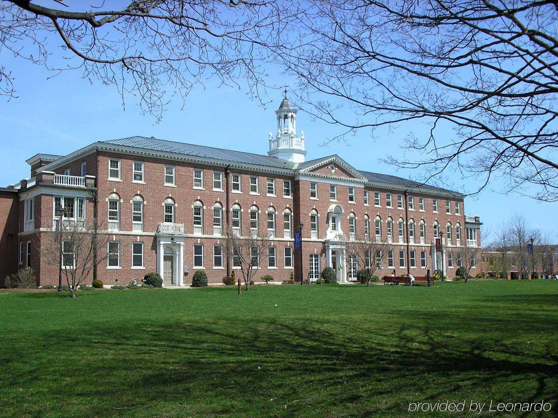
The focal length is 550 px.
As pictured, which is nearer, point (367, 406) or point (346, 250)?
point (367, 406)

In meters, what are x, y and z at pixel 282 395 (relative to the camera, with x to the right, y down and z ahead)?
(0.05, 2.52, 7.43)

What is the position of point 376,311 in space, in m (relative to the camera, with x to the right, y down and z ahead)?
(3.12, 3.28, 17.59)

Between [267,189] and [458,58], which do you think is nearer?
[458,58]

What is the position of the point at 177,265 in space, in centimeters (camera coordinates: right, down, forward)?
(-808, 449, 4397)

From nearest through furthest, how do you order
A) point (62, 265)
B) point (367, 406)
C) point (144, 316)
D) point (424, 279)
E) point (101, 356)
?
point (367, 406) < point (101, 356) < point (144, 316) < point (62, 265) < point (424, 279)

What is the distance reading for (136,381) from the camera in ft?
26.8

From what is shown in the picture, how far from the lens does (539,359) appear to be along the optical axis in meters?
9.36

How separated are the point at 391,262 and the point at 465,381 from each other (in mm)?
54519

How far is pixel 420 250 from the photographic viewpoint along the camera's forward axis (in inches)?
2586

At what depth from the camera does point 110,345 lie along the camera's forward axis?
11.0 meters

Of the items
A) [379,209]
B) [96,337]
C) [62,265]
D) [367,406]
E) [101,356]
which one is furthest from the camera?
[379,209]

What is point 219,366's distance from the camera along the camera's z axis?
9093 mm

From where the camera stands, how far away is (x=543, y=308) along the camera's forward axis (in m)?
18.7

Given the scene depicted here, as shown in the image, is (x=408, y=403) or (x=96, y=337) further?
(x=96, y=337)

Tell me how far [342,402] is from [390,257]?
183 ft

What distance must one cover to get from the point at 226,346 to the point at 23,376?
151 inches

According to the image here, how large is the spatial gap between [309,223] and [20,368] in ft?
146

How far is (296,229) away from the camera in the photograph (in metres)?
52.8

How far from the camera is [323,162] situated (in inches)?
2106

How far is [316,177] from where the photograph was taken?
53.8 meters

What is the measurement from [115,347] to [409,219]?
186 feet

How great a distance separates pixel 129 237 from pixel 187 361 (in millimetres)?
33609
